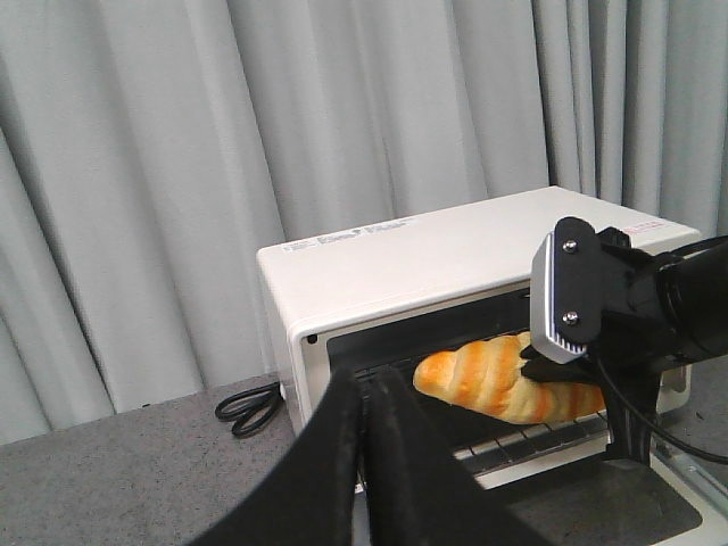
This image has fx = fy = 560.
depth from camera for the spot at pixel (29, 121)
Roughly is fine. Write numbers in words.
twenty-three inches
depth from camera for the spot at pixel (488, 58)
Roughly is fine. Write numbers in words.
twenty-nine inches
depth from camera for the spot at pixel (29, 180)
Roughly is fine. Write numbers in words.
twenty-four inches
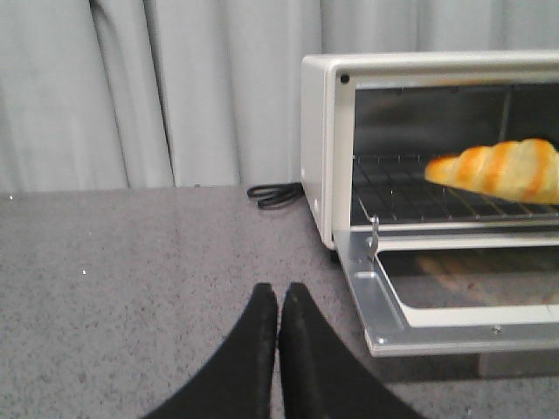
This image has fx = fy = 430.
depth from camera for the spot at pixel (19, 344)
Roughly is fine. Write numbers in words.
thirteen inches
depth from camera for the spot at pixel (137, 398)
Roughly is fine. Write numbers in words.
eleven inches
depth from camera for the spot at pixel (211, 115)
Roughly is fine. Write numbers in words.
twenty-six inches
